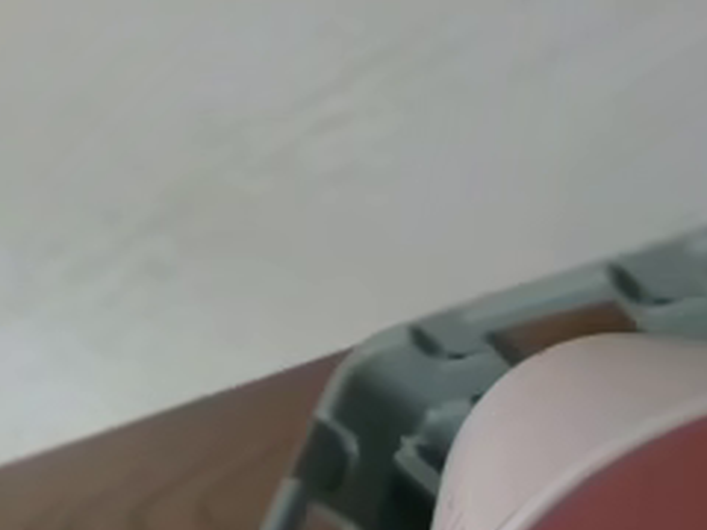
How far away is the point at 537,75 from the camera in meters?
0.427

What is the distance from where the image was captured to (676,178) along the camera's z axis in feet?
1.441

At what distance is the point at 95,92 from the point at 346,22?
0.166 metres

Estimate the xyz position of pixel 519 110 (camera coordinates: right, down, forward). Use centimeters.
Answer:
(7.7, -7.0, 44.5)

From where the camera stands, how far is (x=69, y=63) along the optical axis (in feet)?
1.738

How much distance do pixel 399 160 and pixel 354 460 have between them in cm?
17.6

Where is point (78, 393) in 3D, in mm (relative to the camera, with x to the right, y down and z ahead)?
(-238, 112, 835)

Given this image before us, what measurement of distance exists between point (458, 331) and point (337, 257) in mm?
213

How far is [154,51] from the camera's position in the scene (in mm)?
500

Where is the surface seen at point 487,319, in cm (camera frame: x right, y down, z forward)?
(5.0, 2.0, 34.9)

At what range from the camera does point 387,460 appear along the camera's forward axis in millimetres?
390

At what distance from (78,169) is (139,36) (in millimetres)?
129

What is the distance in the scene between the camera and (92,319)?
0.728 metres

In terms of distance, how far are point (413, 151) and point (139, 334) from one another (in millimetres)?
317

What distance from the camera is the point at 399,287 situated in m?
0.570

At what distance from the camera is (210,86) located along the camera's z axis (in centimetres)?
50.6

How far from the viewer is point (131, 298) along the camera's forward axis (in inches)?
27.04

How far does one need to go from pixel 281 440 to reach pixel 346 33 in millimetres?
280
